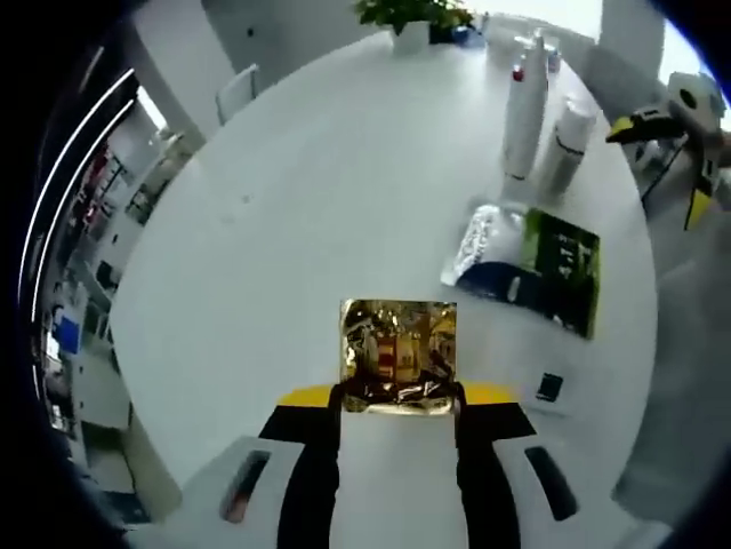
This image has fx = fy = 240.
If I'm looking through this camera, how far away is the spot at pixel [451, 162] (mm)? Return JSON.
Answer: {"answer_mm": 275}
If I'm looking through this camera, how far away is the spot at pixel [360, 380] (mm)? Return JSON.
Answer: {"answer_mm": 124}
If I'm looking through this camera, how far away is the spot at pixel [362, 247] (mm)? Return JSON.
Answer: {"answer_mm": 247}
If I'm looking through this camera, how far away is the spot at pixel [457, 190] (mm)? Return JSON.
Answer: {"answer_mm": 255}
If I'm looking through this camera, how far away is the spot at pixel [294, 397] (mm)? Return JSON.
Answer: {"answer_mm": 89}
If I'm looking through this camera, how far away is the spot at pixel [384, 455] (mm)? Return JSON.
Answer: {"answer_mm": 165}
